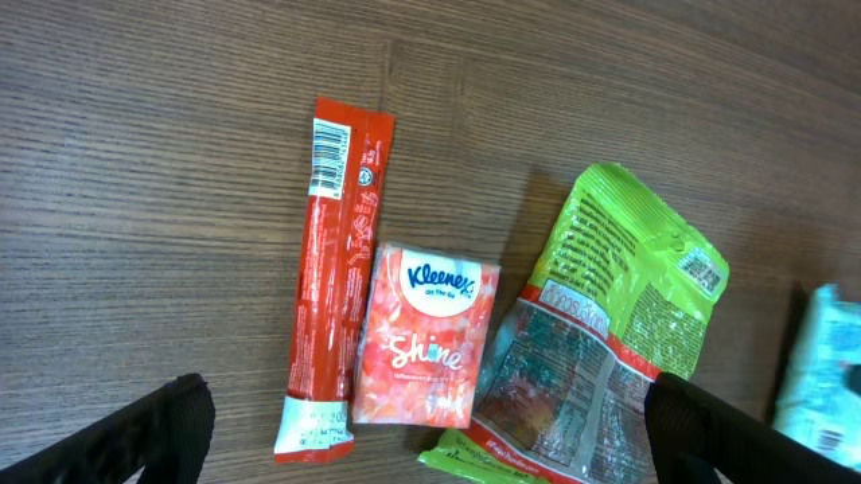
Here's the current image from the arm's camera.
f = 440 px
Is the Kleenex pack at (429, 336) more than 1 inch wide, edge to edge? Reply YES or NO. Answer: YES
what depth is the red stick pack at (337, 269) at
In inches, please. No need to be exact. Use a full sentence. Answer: From where the picture was taken, the red stick pack at (337, 269) is about 7 inches away.
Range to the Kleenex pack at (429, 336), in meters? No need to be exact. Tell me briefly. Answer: The depth of the Kleenex pack at (429, 336) is 0.18 meters.
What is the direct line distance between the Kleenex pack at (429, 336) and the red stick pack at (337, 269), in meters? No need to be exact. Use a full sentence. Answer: As the crow flies, the Kleenex pack at (429, 336) to the red stick pack at (337, 269) is 0.05 meters.
